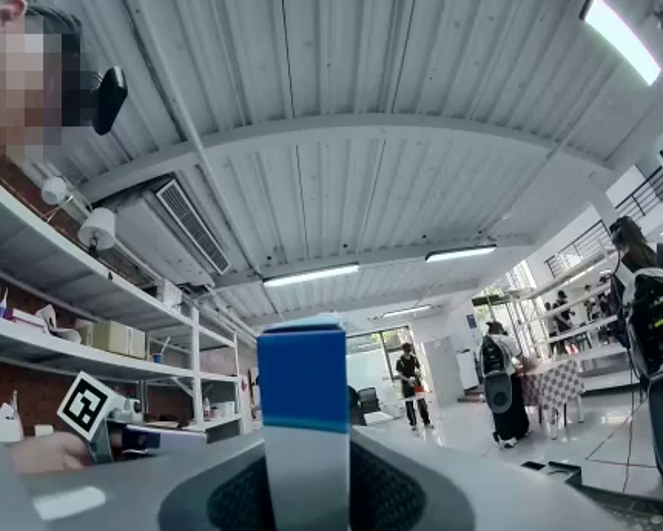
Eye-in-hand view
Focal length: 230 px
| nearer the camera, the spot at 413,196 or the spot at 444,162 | spot at 444,162 |
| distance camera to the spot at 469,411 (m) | 3.8 |
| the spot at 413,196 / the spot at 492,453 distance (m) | 3.0 |
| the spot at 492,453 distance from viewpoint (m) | 1.8 |
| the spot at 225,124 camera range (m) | 1.5 |
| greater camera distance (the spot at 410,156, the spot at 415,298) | spot at 415,298 |
